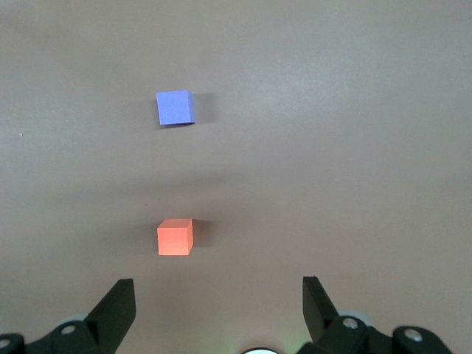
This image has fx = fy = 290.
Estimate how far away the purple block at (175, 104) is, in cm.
52.2
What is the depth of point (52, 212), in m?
0.641
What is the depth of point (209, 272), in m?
0.658
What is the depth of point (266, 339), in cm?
68.6
